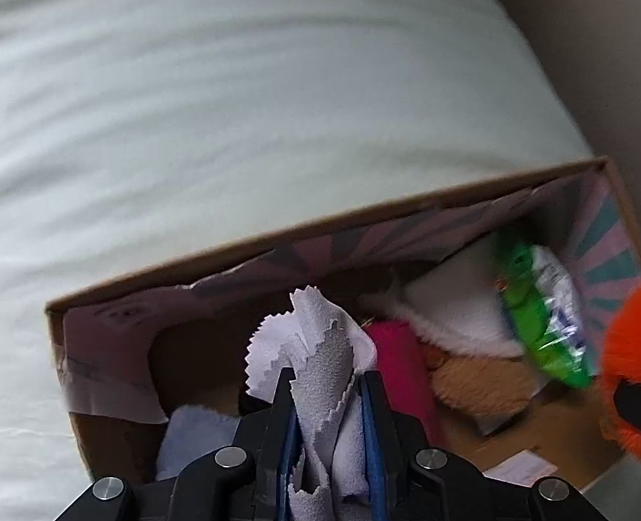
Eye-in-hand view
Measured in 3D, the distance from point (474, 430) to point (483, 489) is 20.5 cm.
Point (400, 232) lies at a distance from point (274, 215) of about 9.9 cm.
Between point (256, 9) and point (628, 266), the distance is 34.9 cm.
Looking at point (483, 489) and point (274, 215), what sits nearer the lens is point (483, 489).
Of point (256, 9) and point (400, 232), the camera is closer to point (400, 232).
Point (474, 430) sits 24.3 cm from the camera.
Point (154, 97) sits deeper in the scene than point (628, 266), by 8.1 cm.
